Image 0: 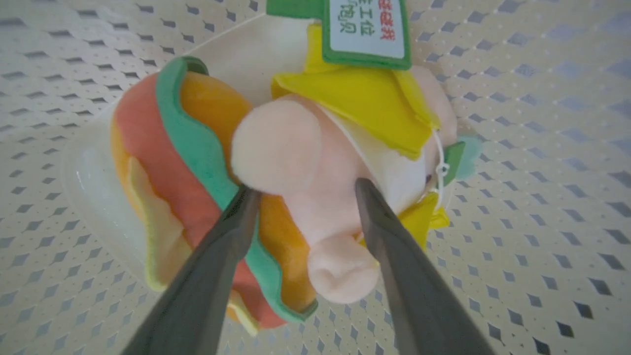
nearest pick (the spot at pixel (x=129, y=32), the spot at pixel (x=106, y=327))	The spot at pixel (x=129, y=32)
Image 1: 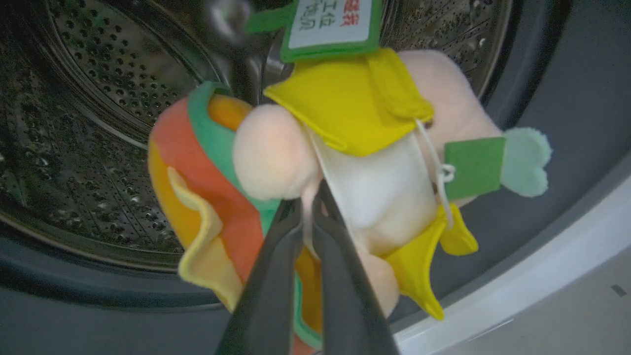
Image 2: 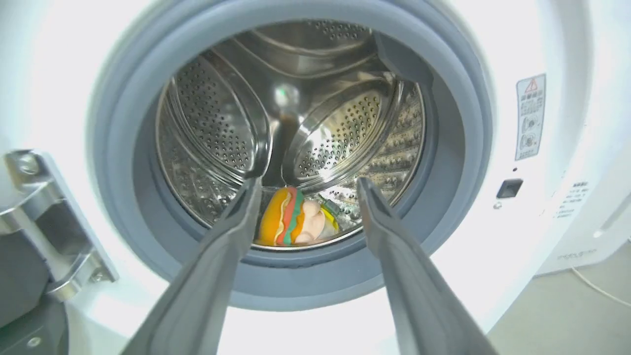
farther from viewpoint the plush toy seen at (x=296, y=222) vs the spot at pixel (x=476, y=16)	The plush toy seen at (x=296, y=222)
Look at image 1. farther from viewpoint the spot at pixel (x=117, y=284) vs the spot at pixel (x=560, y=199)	The spot at pixel (x=117, y=284)
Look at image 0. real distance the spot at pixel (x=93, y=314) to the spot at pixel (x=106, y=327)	1.2 cm
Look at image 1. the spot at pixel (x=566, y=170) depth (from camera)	11.7 cm
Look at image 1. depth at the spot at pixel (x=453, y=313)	21.7 cm
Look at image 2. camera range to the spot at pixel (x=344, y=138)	61.4 cm
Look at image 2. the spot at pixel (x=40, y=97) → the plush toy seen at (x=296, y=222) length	34.8 cm
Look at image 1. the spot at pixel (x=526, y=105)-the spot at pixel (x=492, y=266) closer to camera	The spot at pixel (x=526, y=105)
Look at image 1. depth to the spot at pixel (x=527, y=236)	13.9 cm
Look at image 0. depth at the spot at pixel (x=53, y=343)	12.8 cm
